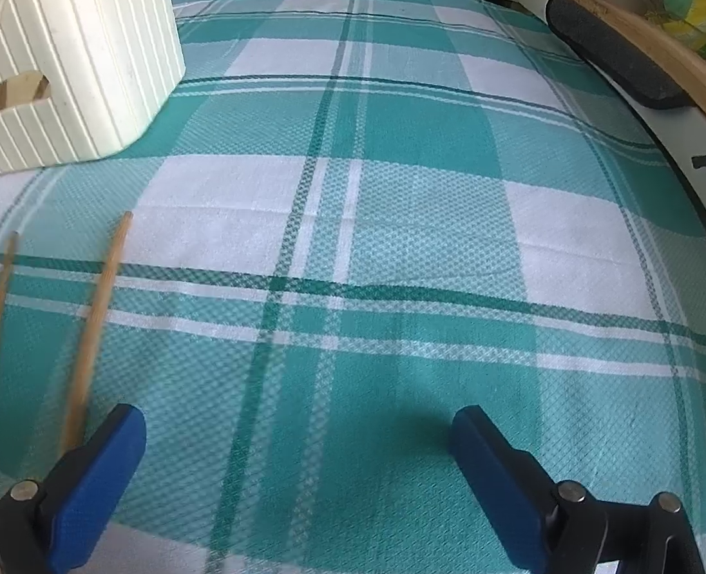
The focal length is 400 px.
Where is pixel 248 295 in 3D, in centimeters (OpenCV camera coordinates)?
(-3.8, 0.3, 14.2)

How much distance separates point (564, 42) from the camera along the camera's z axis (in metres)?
0.372

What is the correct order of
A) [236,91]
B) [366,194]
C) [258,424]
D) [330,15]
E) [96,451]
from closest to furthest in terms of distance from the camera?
[96,451] < [258,424] < [366,194] < [236,91] < [330,15]

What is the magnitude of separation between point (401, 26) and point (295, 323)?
0.334m

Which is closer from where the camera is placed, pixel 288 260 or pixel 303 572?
pixel 303 572

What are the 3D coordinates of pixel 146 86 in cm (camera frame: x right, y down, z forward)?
(-11.8, -12.2, 19.1)

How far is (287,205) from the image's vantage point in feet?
0.558

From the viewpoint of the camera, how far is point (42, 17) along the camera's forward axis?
0.107 m

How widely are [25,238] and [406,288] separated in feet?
0.620

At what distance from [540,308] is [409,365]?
6.2 centimetres

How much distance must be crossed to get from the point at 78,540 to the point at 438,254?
154 mm

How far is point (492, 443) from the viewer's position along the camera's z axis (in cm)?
9.1

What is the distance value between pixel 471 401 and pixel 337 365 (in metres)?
0.047

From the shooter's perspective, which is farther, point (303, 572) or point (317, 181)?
point (317, 181)

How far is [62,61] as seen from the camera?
5.15 inches

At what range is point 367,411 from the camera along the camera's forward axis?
0.120 m

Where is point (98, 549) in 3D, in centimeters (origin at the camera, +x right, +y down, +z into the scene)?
(-7.6, 8.3, 8.4)

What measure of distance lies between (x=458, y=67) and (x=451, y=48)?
0.145 ft

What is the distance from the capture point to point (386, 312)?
0.141 metres

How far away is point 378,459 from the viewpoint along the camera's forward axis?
0.366 ft

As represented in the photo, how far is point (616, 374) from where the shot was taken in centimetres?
13.2

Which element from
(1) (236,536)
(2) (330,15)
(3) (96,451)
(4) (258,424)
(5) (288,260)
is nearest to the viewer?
(3) (96,451)

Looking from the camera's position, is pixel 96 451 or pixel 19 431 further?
pixel 19 431
